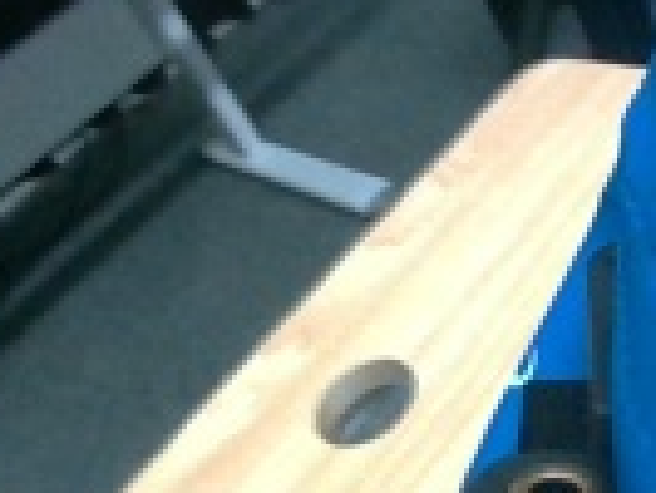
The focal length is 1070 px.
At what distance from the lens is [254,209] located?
190.4cm

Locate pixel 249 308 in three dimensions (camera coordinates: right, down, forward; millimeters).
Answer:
(-109, 95, 1699)

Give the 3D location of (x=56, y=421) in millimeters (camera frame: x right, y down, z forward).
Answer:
(-388, 263, 1717)

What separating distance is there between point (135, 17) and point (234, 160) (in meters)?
0.305

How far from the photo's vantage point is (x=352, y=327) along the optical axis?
53.9 centimetres

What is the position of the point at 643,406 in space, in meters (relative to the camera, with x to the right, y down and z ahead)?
(0.022, 0.011, 0.071)

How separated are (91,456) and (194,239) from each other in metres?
0.449

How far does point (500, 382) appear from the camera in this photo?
18.15 inches

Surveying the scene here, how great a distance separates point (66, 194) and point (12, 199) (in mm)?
140

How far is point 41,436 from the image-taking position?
5.597ft

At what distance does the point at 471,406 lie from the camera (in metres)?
0.460

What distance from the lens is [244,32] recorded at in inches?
96.62

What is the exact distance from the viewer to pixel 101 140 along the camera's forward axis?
2.376m

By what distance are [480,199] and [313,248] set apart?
1.177 metres

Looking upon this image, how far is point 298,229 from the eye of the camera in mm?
1798

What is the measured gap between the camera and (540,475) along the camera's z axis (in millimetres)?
79
